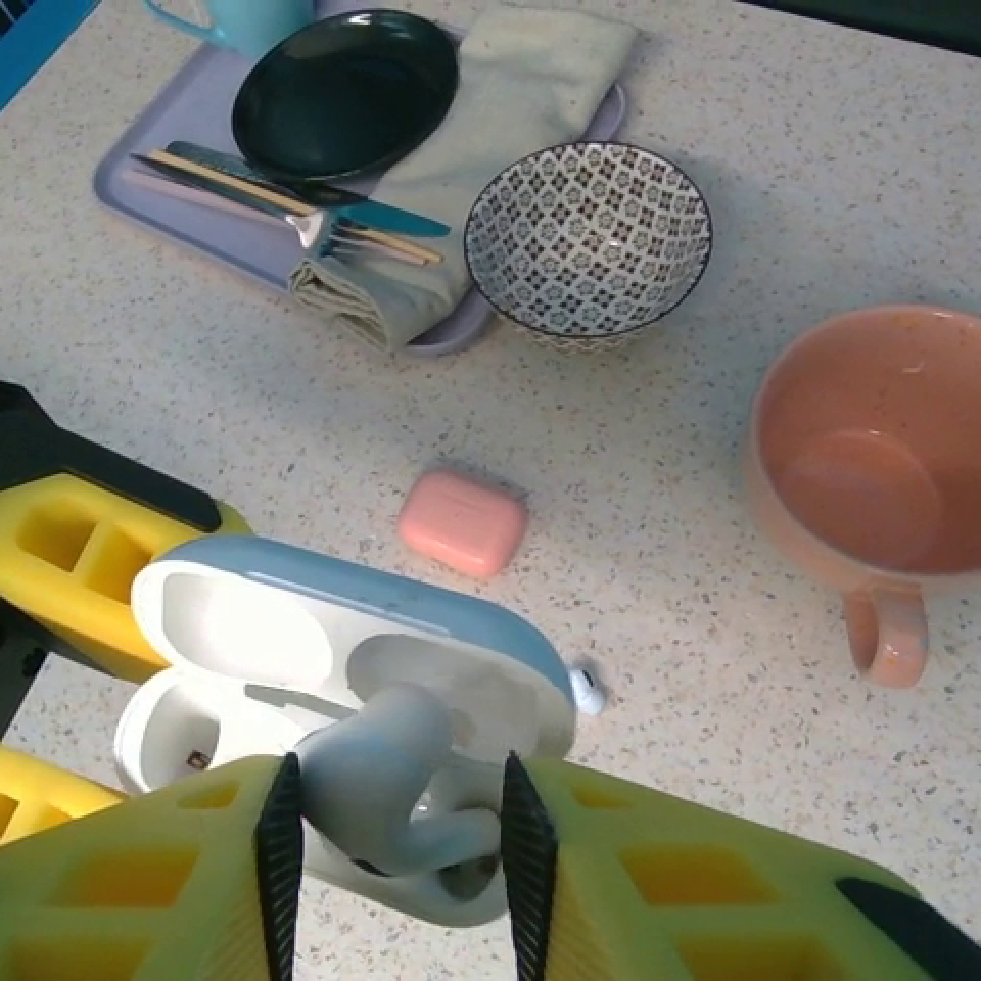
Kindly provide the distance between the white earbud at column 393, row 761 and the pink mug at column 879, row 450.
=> Approximately 36.1 centimeters
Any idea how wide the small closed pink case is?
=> Approximately 6.0 centimeters
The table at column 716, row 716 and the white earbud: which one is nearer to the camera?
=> The white earbud
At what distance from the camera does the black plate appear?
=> Approximately 51.6 centimeters
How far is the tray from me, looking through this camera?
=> Approximately 55.8 centimeters
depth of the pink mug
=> Approximately 37.0 centimeters
